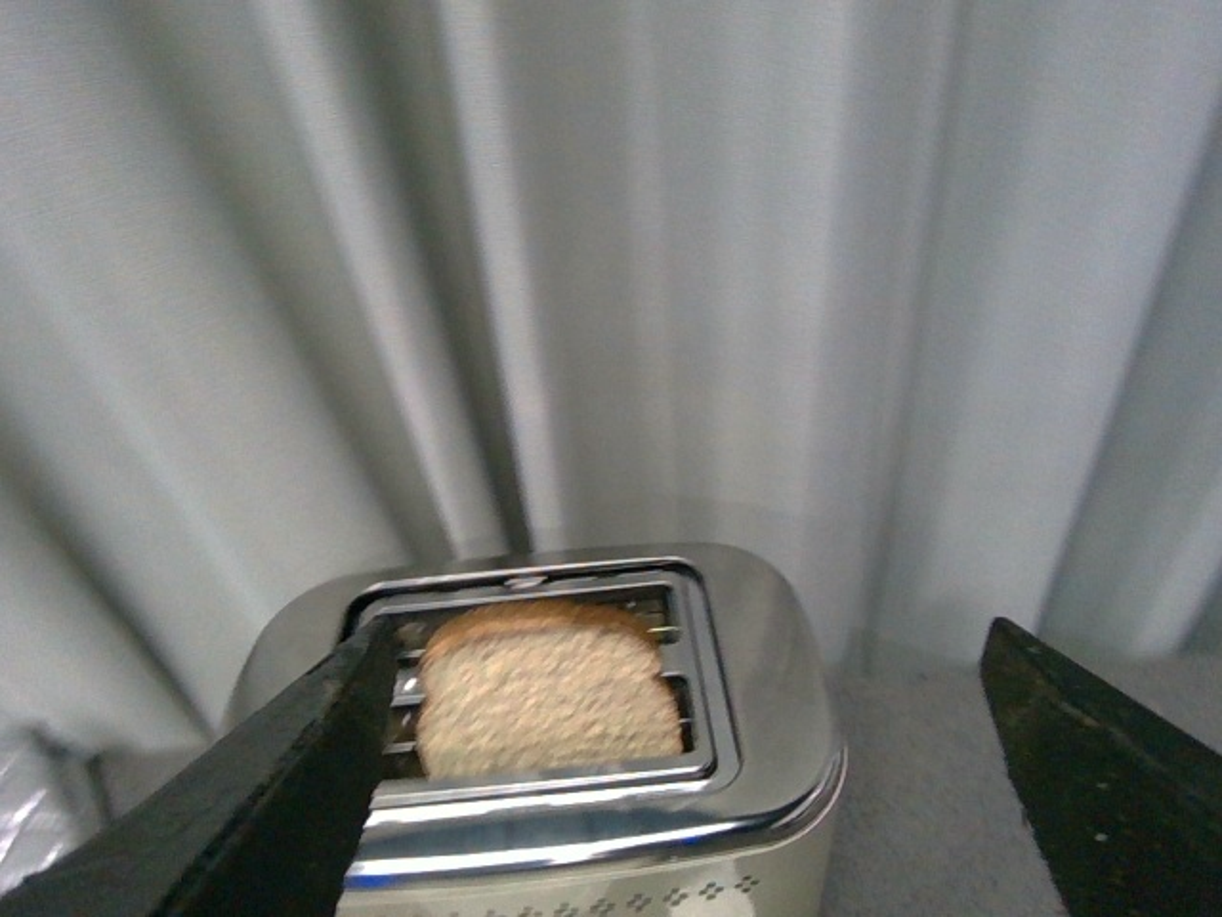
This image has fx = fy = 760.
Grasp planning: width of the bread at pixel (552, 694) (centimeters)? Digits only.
10.0
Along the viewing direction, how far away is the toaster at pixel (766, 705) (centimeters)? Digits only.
30.5
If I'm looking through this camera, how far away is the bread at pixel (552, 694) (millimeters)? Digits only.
313
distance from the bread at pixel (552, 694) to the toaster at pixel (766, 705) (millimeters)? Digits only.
87
